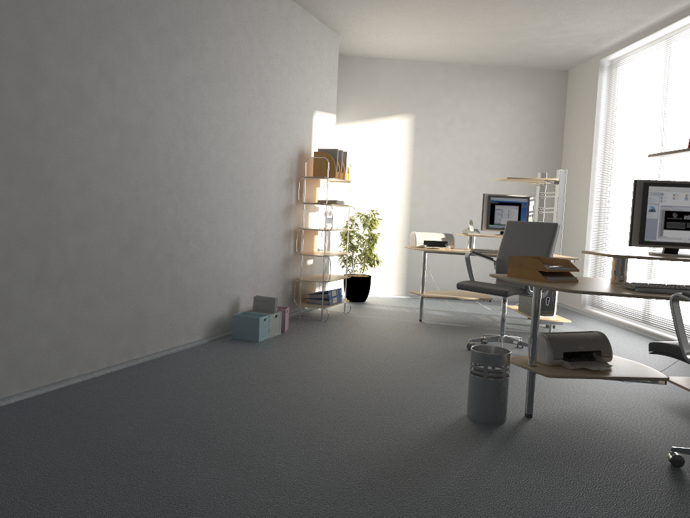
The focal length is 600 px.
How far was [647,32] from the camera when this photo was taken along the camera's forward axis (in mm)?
5919

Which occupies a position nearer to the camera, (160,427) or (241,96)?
(160,427)

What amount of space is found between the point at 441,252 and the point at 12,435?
388cm

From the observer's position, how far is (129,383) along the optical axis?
3.49 meters

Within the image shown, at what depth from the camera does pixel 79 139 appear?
11.1ft

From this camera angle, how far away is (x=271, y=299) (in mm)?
4994

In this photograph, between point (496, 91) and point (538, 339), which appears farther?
point (496, 91)

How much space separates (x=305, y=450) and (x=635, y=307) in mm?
4674

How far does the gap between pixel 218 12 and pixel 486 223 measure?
3233 mm

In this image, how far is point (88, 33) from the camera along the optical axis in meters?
3.38

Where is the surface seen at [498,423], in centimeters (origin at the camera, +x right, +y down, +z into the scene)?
(79, 84, 307)

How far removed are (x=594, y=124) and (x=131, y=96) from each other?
532 cm

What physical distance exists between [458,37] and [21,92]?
186 inches

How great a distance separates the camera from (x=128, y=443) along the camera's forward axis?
103 inches

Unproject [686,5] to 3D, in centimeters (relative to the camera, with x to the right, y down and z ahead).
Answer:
(299, -221, 522)

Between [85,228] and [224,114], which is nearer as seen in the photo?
[85,228]

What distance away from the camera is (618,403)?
3531 millimetres

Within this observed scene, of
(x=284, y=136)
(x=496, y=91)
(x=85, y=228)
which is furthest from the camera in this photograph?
(x=496, y=91)

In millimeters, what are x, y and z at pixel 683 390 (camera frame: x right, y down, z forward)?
(2204, 853, 3889)

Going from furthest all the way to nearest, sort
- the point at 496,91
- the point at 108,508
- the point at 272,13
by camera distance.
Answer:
the point at 496,91 > the point at 272,13 > the point at 108,508

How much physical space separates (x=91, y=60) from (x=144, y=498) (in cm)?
248

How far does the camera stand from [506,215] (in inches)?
239

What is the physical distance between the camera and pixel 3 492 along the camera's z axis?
2132 mm
